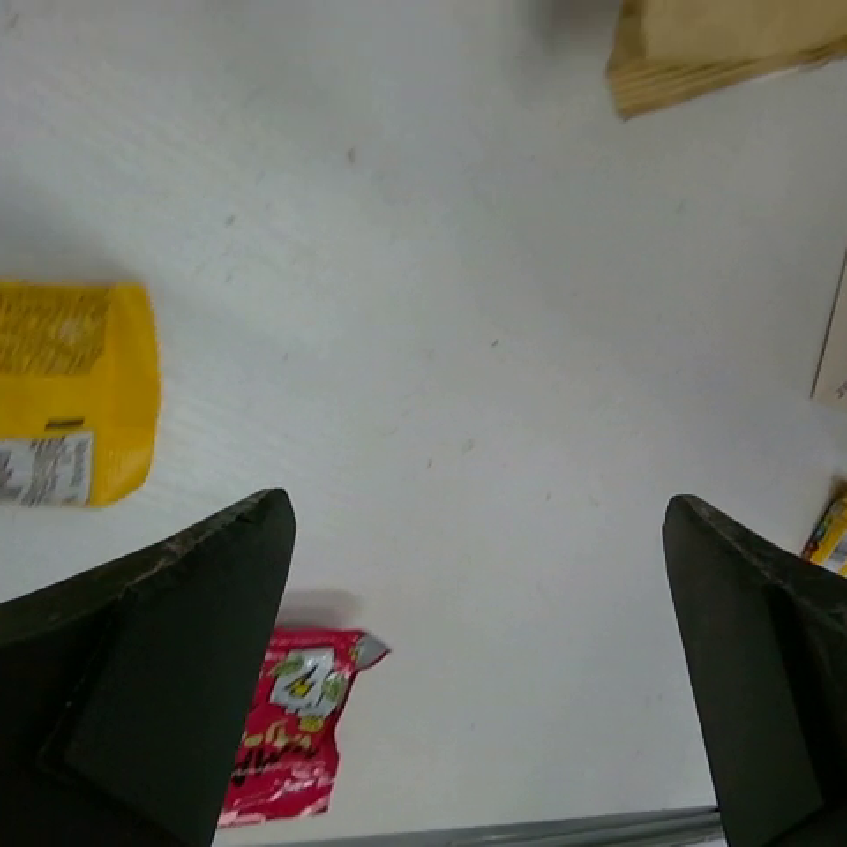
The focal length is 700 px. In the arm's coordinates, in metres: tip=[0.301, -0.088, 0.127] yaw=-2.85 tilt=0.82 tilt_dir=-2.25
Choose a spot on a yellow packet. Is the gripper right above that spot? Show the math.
Yellow packet: pixel (52, 369)
Spot straight below the gripper: (261, 370)
Offset right in the picture ≈ -0.058 m
Offset up in the picture ≈ 0.019 m
Picture right, in the arm's axes = (cos(yaw), sin(yaw)) = (cos(-2.85), sin(-2.85)) = (-0.958, -0.287)
Picture up, in the arm's axes = (-sin(yaw), cos(yaw)) = (0.287, -0.958)
Move = offset right * picture right + offset up * picture up = -0.058 * (-0.958, -0.287) + 0.019 * (0.287, -0.958) = (0.061, -0.002) m
Target = tip + move = (0.301, -0.088) + (0.061, -0.002) = (0.362, -0.090) m
Distance to move = sqrt(0.061^2 + (-0.002)^2) = 0.061 m
Lined up (within 0.02 m)? 0.061 >= 0.02, so no
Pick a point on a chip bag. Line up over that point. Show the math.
Chip bag: pixel (288, 759)
Spot straight below the gripper: (261, 370)
Offset right in the picture ≈ -0.016 m (measured parallel to the ground, though from here the point appears right of the landing spot)
Offset up in the picture ≈ -0.169 m
Picture right, in the arm's axes = (cos(yaw), sin(yaw)) = (cos(-2.85), sin(-2.85)) = (-0.958, -0.287)
Picture up, in the arm's axes = (-sin(yaw), cos(yaw)) = (0.287, -0.958)
Move = offset right * picture right + offset up * picture up = -0.016 * (-0.958, -0.287) + (-0.169) * (0.287, -0.958) = (-0.033, 0.166) m
Target = tip + move = (0.301, -0.088) + (-0.033, 0.166) = (0.268, 0.078) m
Distance to move = sqrt((-0.033)^2 + 0.166^2) = 0.169 m
Already lined up (within 0.02 m)? 0.169 >= 0.02, so no
